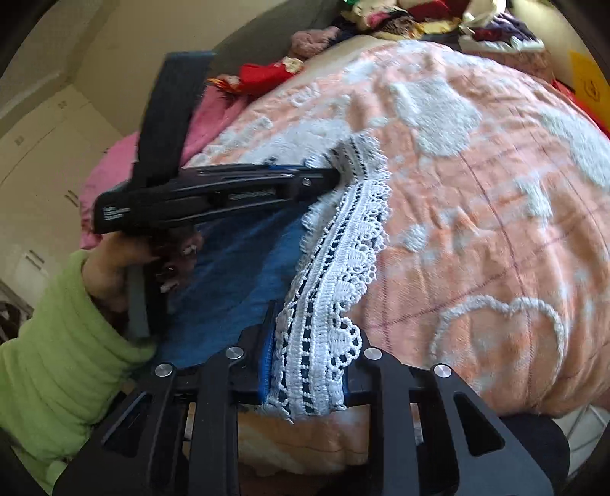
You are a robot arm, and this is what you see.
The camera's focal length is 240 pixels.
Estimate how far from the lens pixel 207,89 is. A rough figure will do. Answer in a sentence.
Seen from the camera, pixel 207,89 lies at a depth of 37in.
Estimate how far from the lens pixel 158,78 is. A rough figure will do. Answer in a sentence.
Seen from the camera, pixel 158,78 lies at a depth of 3in.
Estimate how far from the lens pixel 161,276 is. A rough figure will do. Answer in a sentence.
Seen from the camera, pixel 161,276 lies at a depth of 6in.
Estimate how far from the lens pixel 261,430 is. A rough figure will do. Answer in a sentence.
Seen from the camera, pixel 261,430 lies at a depth of 5in.
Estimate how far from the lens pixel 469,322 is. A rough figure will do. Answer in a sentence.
Seen from the camera, pixel 469,322 lies at a depth of 3in.
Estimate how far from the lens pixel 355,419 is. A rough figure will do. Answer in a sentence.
Seen from the camera, pixel 355,419 lies at a depth of 4in.
